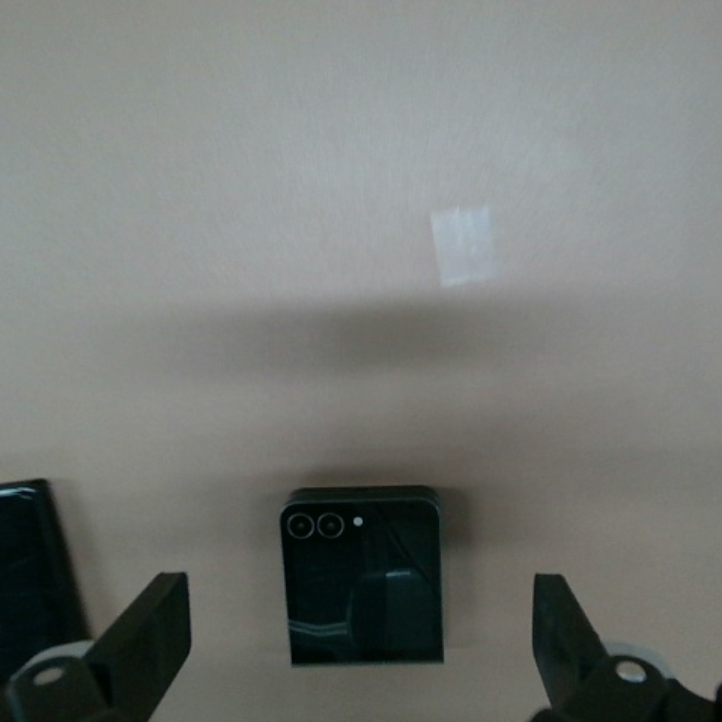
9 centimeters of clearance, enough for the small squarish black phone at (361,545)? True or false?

True

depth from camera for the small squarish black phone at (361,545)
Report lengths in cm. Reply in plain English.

That's 25.5 centimeters.

